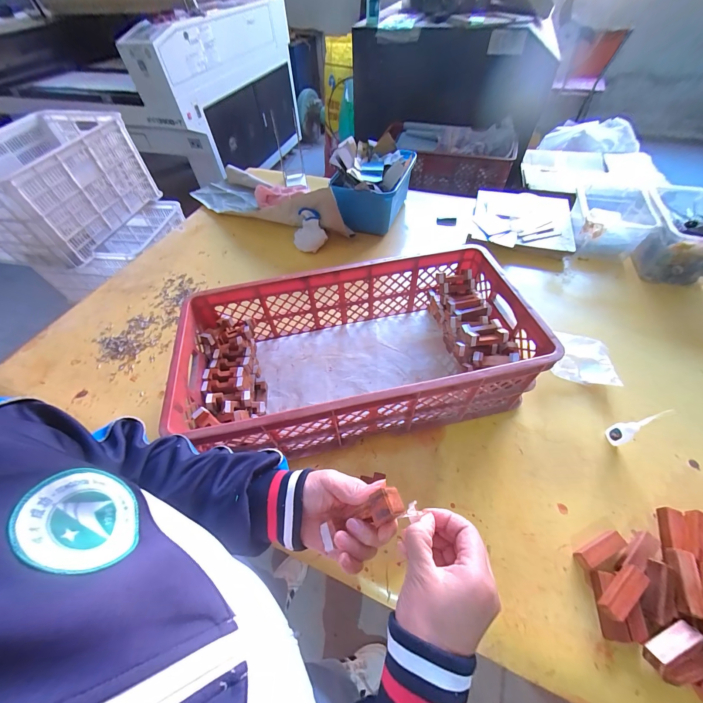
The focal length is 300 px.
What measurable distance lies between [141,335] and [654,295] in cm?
134.0

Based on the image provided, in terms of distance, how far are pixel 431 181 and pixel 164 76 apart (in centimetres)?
147.9

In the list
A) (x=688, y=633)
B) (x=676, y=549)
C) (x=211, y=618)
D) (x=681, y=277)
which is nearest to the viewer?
(x=211, y=618)

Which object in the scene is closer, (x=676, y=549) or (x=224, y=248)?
(x=676, y=549)

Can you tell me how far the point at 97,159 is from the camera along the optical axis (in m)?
1.089

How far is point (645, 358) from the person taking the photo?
681 millimetres

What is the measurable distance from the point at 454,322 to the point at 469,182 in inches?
43.37

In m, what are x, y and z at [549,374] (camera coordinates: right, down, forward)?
(0.430, 0.049, 0.645)

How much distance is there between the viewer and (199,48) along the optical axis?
154.7cm

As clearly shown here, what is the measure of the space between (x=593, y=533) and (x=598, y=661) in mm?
159

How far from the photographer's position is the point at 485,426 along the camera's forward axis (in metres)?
0.596

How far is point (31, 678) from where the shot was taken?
0.409 ft

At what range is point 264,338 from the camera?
29.01 inches

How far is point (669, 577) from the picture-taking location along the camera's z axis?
0.422 meters

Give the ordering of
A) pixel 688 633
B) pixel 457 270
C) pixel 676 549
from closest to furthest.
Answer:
1. pixel 688 633
2. pixel 676 549
3. pixel 457 270

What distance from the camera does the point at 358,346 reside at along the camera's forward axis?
71.1cm

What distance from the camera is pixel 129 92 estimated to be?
1.636 meters

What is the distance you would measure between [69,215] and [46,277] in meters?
0.450

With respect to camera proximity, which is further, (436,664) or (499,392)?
(499,392)

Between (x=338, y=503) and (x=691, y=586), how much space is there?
523 millimetres

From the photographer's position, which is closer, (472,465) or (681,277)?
(472,465)

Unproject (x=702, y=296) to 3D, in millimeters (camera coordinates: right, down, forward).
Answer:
(902, -140, 763)

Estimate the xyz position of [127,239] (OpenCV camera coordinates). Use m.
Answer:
(-1.124, -0.562, 1.492)
